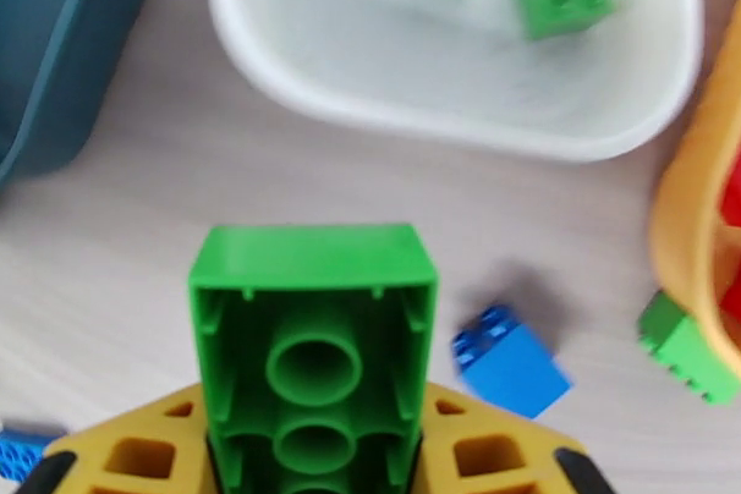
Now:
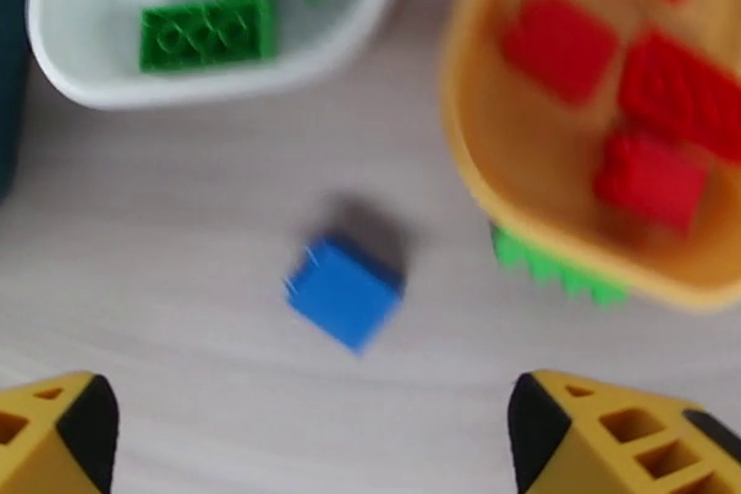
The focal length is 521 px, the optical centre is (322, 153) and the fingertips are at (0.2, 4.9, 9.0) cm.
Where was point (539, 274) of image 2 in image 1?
[683, 373]
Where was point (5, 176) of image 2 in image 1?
[80, 143]
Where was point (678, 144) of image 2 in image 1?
out of view
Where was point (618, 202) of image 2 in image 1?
out of view
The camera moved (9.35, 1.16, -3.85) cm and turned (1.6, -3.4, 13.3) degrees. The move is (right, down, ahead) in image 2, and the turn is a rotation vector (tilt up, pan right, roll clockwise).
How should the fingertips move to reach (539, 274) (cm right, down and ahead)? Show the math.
Same point in image 1: (683, 373)
Lens distortion: too large to triangulate
Depth by eye ≈ 18.8 cm
Right of the camera ≈ 8.6 cm
Down from the camera ≈ 4.8 cm
Offset = (right, down, depth) - fingertips = (8.6, 4.8, 18.8) - (0.2, 4.9, 9.0) = (8.4, -0.1, 9.8) cm
If I closed now, would that point be between the fingertips? no
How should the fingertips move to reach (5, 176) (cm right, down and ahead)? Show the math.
Same point in image 1: (80, 143)
Lens distortion: too large to triangulate
Depth by eye ≈ 26.5 cm
Right of the camera ≈ -18.9 cm
Down from the camera ≈ 1.4 cm
Offset = (right, down, depth) - fingertips = (-18.9, 1.4, 26.5) - (0.2, 4.9, 9.0) = (-19.1, -3.5, 17.5) cm
If I closed now, would that point be between the fingertips? no
